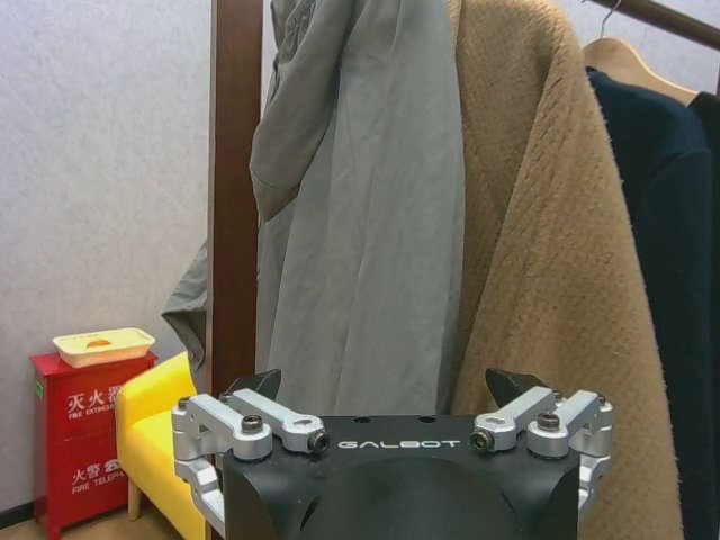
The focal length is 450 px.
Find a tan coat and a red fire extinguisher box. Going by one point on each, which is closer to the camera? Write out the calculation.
Tan coat: at (556, 309), depth ≈ 21.9 cm
Red fire extinguisher box: at (81, 483), depth ≈ 152.3 cm
Compare the depths: 21.9 < 152.3
Closer: tan coat
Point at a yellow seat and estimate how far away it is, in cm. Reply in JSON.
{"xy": [146, 402], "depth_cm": 155.5}
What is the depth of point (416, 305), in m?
0.181
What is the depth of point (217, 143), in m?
0.355
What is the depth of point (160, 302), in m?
1.823
